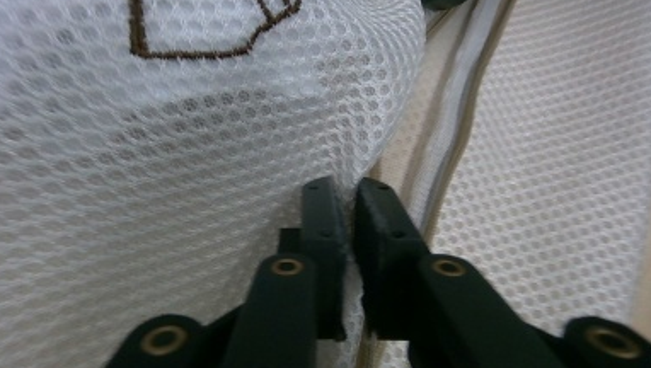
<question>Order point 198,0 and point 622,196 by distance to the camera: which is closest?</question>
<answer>Point 198,0</answer>
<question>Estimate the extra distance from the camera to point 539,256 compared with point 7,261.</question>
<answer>4.8 centimetres</answer>
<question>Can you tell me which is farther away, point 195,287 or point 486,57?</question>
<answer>Point 486,57</answer>
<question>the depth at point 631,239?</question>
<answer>13.1 centimetres</answer>
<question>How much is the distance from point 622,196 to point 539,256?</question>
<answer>4.2 centimetres</answer>
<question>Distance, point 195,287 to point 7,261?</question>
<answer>3.9 centimetres</answer>
